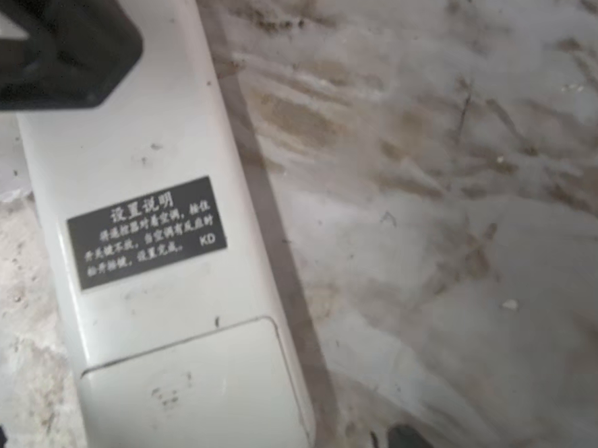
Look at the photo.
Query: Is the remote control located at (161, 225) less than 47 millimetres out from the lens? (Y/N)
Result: N
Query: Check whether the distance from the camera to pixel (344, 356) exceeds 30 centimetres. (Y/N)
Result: N
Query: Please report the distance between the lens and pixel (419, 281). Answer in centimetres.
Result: 13.4
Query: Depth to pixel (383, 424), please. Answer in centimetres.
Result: 13.0
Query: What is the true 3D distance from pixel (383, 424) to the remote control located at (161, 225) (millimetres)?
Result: 76
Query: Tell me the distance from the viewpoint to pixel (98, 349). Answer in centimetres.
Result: 10.2
